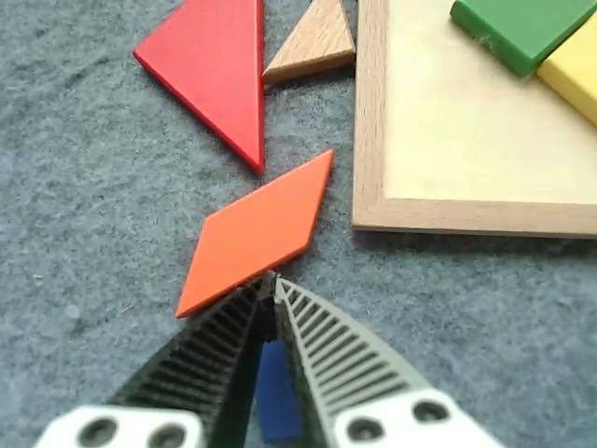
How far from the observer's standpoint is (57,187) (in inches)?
6.20

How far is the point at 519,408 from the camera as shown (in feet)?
0.416

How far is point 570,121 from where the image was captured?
0.142 metres

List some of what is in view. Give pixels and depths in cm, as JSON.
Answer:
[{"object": "orange parallelogram", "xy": [256, 232], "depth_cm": 13.8}, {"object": "wooden tray", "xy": [371, 121], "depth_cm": 14.3}]

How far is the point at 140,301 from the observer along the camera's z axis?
14.6cm

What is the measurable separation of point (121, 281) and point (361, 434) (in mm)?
107

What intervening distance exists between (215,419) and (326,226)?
8.1 cm

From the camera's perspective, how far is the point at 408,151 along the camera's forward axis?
0.475 feet

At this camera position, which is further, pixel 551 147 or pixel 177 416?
pixel 551 147

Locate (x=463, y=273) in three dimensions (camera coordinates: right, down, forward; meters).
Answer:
(0.054, 0.016, 0.138)

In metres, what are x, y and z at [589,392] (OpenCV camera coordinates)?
(0.087, 0.050, 0.126)

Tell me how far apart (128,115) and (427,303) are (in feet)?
0.420

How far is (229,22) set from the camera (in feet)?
0.510

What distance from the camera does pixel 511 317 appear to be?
0.133 m

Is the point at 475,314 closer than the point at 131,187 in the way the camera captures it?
Yes

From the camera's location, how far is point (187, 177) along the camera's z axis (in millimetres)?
153

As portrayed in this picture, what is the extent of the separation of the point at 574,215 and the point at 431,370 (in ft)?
0.212

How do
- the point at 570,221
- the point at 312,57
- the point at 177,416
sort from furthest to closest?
the point at 312,57, the point at 570,221, the point at 177,416
